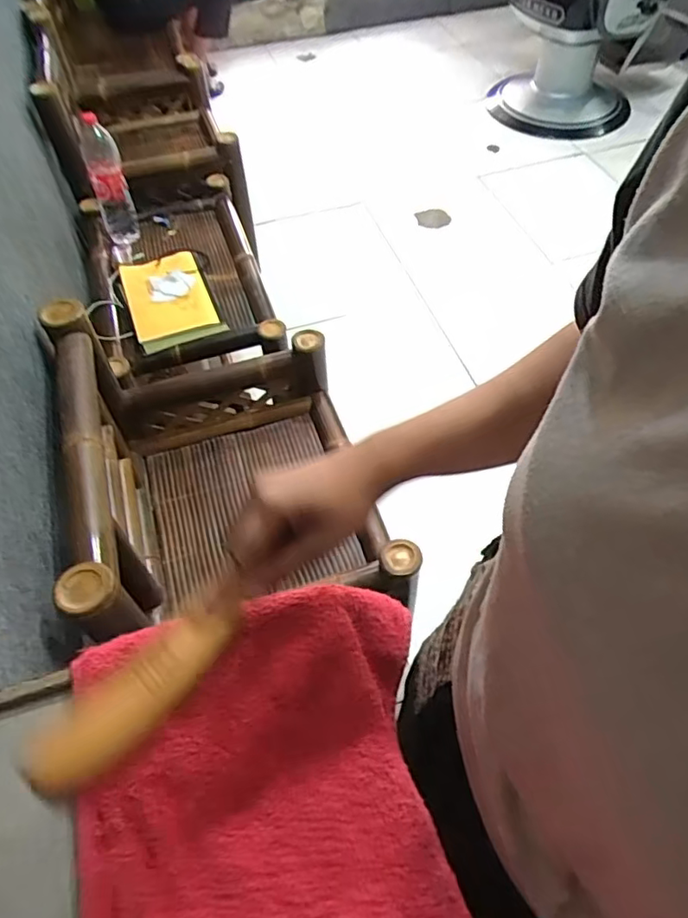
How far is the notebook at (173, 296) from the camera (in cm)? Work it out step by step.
Opposite edges: (158, 259), (185, 342)
True span ≈ 21.3 cm
Apparent span = √((185 − 158)² + (342 − 259)²) = 87 px
Focal length ≈ 590 px
Depth = focal length × true span ÷ apparent span = 590 × 21.3 ÷ 87 = 144.4 cm
